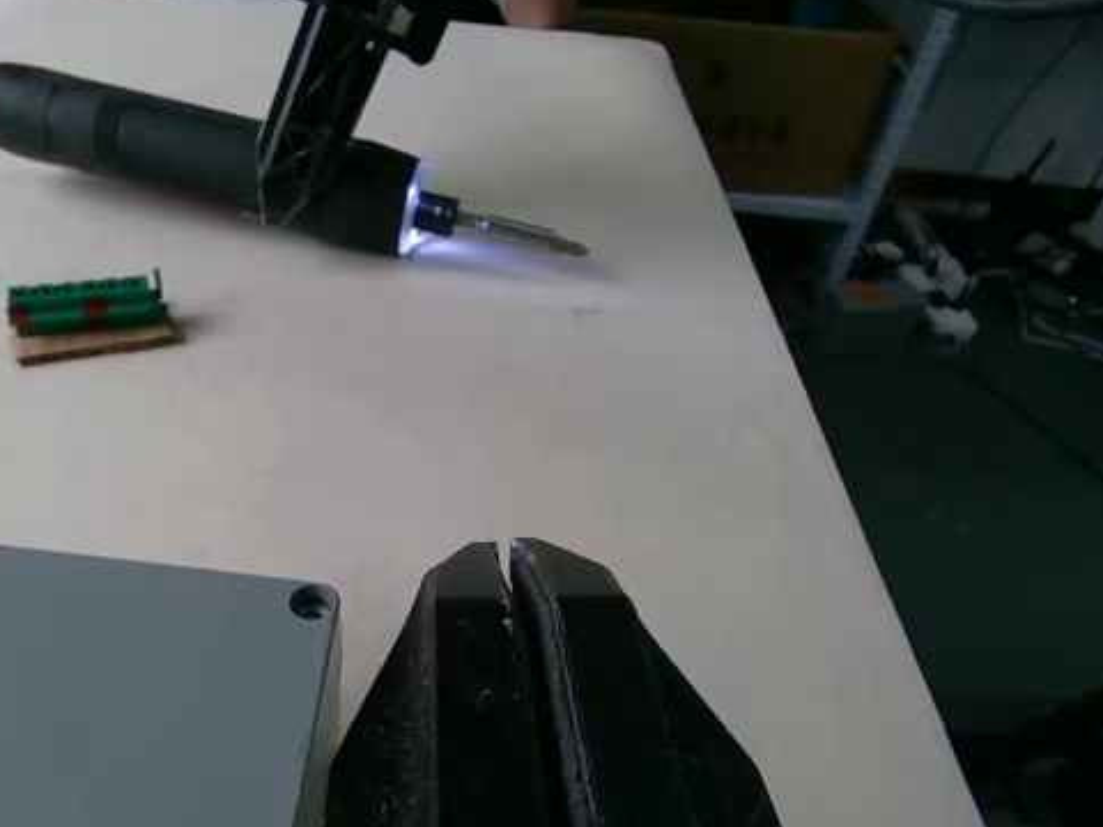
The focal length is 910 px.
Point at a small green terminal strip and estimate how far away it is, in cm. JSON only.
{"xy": [95, 304], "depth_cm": 28.8}
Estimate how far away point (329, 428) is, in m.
0.274
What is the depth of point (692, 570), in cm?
24.3
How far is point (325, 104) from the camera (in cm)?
29.6
